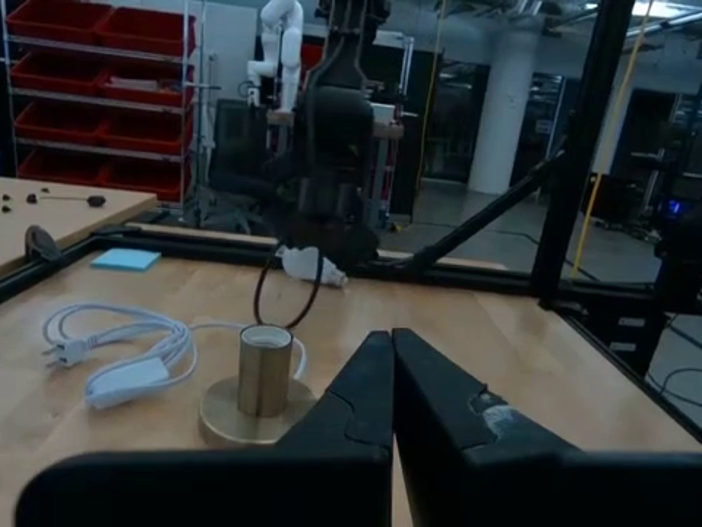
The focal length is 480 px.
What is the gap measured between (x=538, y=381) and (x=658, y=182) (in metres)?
5.66

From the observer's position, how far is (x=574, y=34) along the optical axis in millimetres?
5225

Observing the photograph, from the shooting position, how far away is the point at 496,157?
5.43m

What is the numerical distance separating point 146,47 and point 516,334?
3.23m

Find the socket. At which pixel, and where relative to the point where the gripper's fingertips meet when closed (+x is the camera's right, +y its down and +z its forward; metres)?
[259,388], offset (-0.083, 0.080, 0.269)

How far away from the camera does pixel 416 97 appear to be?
4.85 meters

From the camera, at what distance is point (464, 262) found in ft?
2.83

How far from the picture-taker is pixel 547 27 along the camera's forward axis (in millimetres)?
5200

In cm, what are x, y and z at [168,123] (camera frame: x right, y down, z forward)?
(-129.7, -99.4, 335.8)

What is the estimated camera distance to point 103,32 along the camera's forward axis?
291.1 centimetres

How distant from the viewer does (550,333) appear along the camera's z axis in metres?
0.64

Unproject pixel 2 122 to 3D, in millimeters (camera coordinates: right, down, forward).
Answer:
(-2395, -969, 3206)

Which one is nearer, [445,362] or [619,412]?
[445,362]

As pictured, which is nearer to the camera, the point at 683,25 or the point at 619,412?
the point at 619,412

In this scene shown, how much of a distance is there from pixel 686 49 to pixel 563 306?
5.73 metres

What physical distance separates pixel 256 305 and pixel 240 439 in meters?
0.24

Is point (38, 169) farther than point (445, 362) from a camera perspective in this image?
Yes

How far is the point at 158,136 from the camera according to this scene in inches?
132.06
